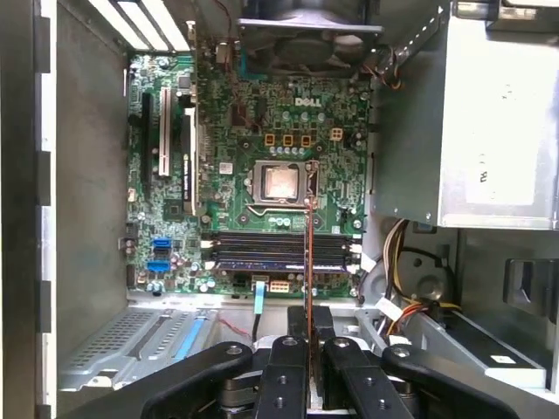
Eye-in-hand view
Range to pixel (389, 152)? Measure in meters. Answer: Approximately 0.317 m.
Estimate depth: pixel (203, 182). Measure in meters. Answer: The depth is 0.298 m.
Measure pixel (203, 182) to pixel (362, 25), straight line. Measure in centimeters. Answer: 17.0 cm
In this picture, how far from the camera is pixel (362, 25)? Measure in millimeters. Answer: 209 mm from the camera.
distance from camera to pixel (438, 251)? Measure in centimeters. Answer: I'd say 37.6 cm.
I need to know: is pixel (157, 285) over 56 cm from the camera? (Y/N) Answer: N.
